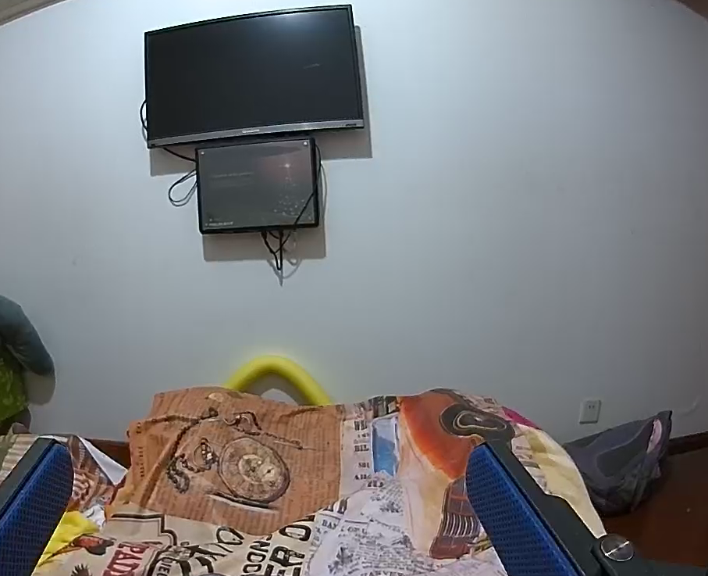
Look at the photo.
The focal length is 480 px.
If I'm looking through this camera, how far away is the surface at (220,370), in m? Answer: 1.645 m
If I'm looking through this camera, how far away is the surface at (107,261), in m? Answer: 1.592 m
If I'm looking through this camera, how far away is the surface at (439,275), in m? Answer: 1.615 m
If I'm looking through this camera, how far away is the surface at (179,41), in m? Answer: 1.430 m
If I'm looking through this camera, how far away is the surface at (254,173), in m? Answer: 1.490 m
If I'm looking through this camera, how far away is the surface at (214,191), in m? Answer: 1.497 m
